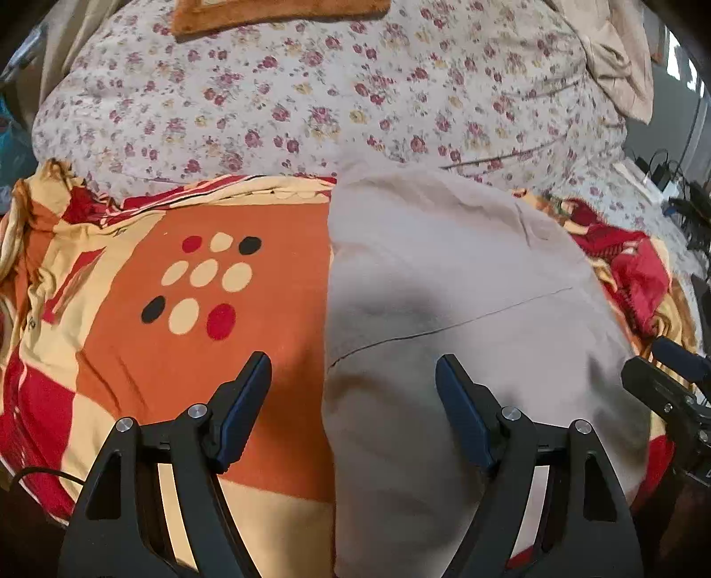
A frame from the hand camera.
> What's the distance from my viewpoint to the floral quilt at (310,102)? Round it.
The floral quilt at (310,102) sits about 14 inches away.
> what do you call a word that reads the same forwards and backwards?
a word like that is called a palindrome.
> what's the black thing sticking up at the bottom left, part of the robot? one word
gripper
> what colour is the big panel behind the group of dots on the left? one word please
orange
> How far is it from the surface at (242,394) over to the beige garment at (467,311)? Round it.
The distance is about 5 inches.
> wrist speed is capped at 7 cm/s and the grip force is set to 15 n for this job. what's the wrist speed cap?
the wrist speed is capped at 7 cm/s.
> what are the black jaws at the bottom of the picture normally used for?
gripping and picking things up
